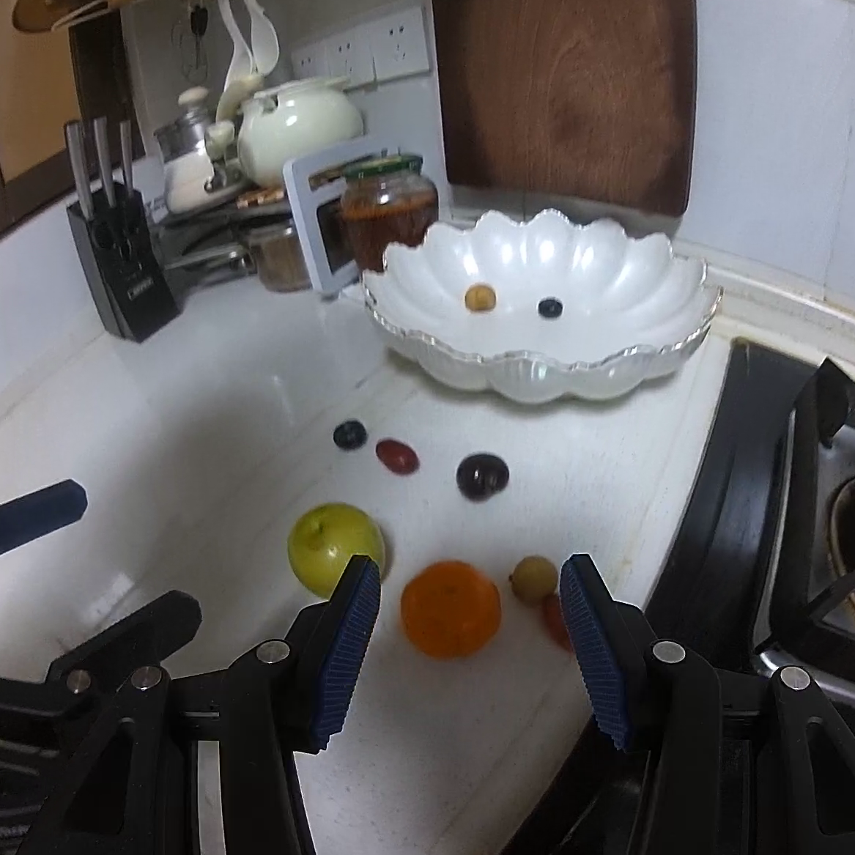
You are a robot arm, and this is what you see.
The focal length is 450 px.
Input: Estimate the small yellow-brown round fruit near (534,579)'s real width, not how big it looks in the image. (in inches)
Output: 0.9 in wide.
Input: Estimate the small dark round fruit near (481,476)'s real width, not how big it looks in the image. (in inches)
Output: 1.2 in wide.
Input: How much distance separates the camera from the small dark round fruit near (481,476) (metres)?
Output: Approximately 0.247 m.
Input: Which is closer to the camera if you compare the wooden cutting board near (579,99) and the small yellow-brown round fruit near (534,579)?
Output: The small yellow-brown round fruit.
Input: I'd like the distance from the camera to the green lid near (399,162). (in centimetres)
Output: 36.8 cm from the camera.
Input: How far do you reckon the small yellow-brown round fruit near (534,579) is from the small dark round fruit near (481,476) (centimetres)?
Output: Roughly 6.8 cm in a straight line.
